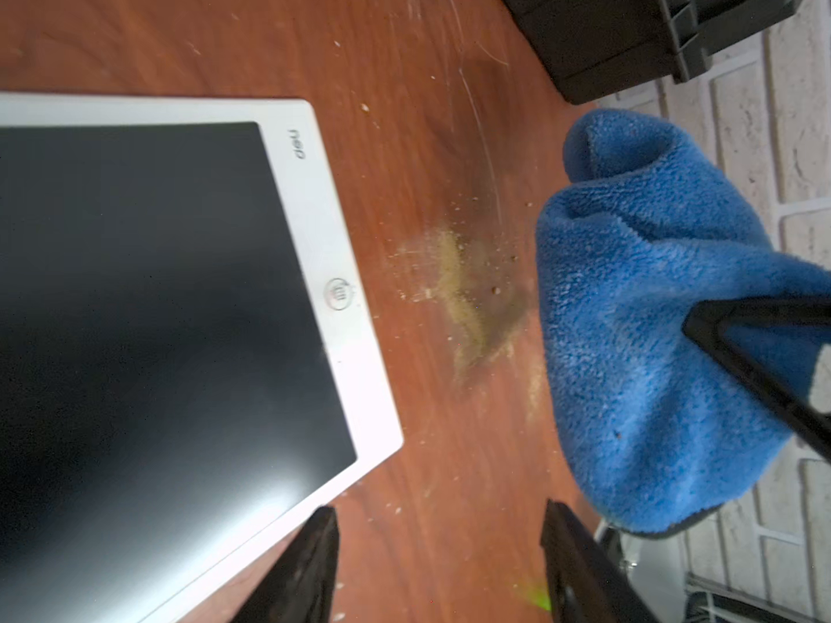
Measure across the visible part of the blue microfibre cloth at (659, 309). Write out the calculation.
Real span ≈ 12.8 cm
Edges: (559, 435), (746, 202)
Span in the image = sqrt((746 - 559)^2 + (435 - 202)^2) = 299 px
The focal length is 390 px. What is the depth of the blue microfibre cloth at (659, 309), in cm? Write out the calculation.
Depth = focal length * real span / span in the image = 390 * 12.8 / 299 = 16.7 cm
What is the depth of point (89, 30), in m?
0.119
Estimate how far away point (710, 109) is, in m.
0.408
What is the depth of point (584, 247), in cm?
16.8
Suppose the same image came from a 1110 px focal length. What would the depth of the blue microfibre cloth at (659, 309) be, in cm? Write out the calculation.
Depth = focal length * real span / span in the image = 1110 * 12.8 / 299 = 47.5 cm
